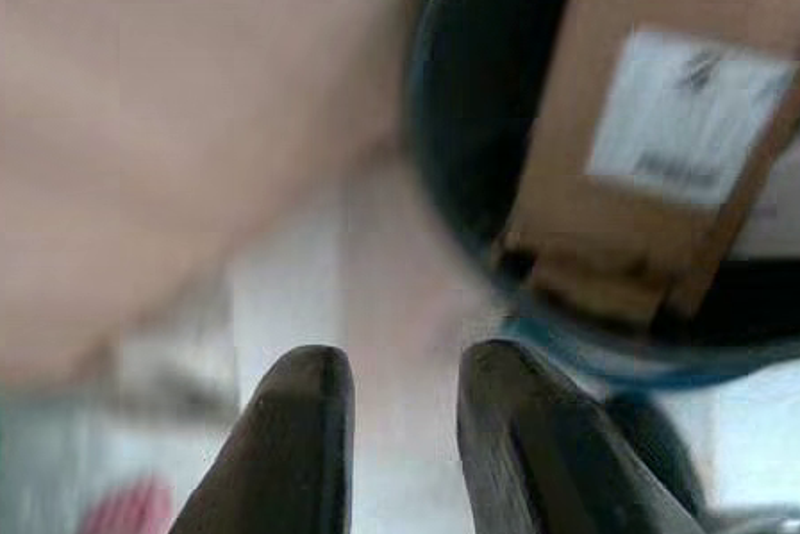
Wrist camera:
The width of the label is 84mm.
